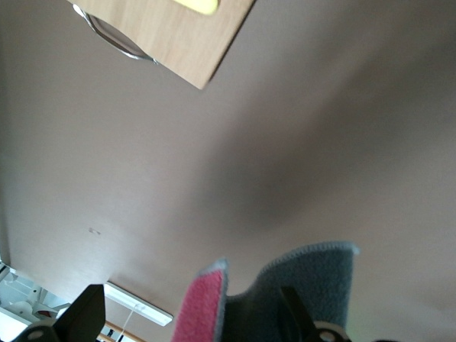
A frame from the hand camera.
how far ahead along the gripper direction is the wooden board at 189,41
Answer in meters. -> 0.177m.
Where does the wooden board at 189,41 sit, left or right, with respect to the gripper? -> Left.
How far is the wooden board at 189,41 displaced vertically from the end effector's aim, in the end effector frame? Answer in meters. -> 0.195m up.
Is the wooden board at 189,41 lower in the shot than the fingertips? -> No.
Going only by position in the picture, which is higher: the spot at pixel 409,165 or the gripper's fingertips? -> The spot at pixel 409,165.
